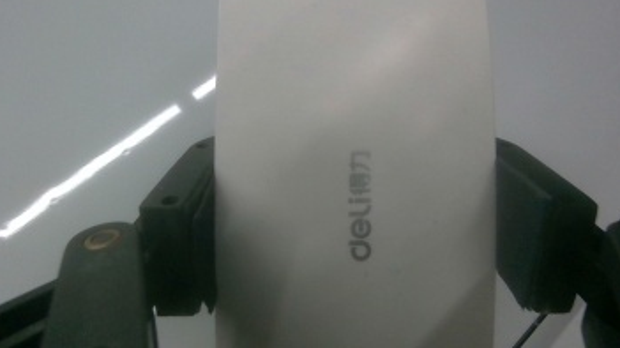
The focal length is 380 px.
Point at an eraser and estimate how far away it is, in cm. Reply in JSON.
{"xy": [354, 126], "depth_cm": 8.2}
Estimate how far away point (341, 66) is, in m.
0.083
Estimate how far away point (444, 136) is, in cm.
8.2
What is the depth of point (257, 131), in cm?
8.2
